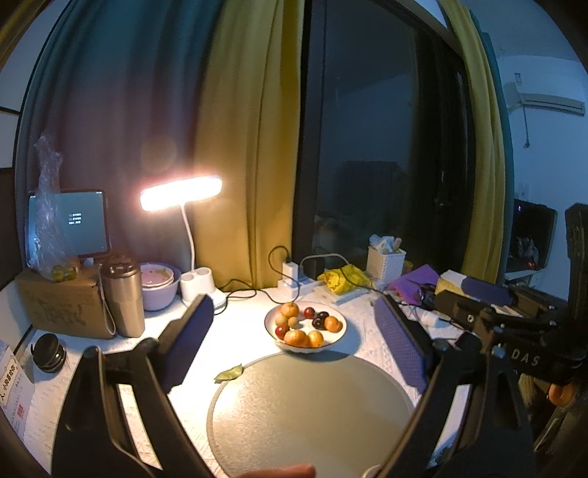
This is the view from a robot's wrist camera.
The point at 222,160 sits 0.467 m from the camera.
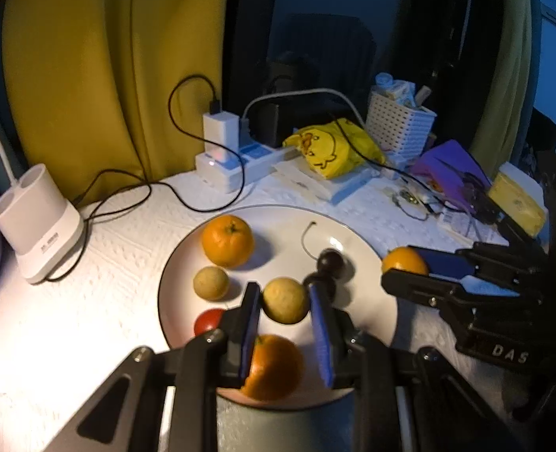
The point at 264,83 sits 0.338 m from the camera.
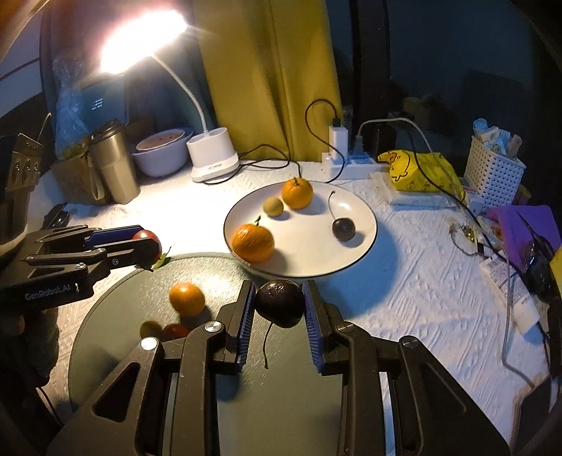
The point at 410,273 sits 0.202 m from the camera.
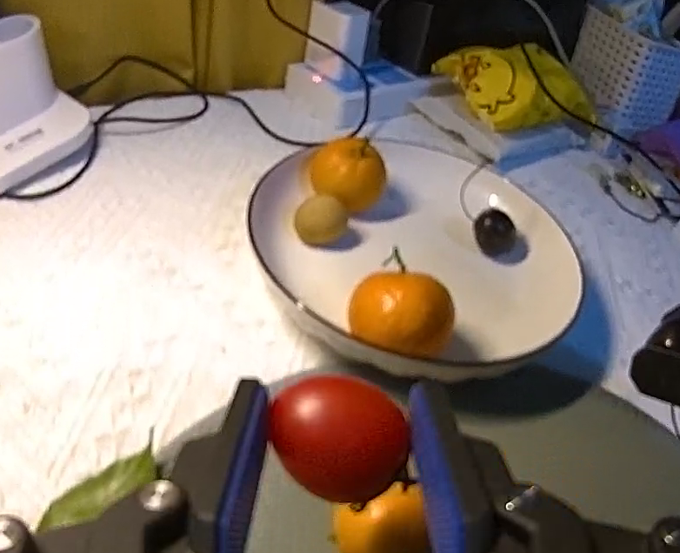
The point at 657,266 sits 0.332 m from the camera.
